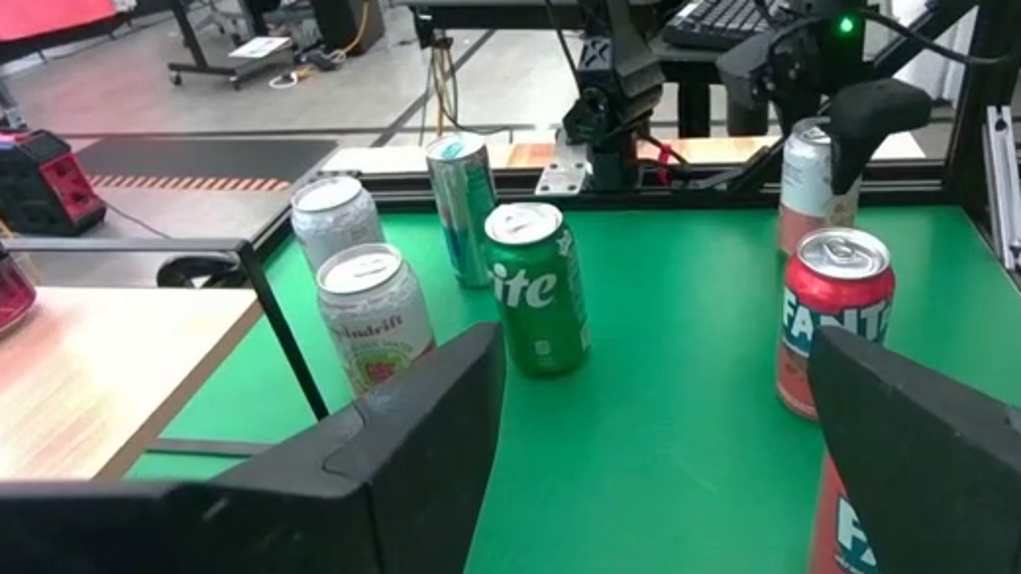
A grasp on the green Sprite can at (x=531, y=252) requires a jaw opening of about 0.061 m.
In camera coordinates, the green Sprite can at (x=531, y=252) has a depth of 0.430 m.
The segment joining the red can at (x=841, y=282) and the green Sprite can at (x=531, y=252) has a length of 0.197 m.
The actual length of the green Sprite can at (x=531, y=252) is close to 0.130 m.
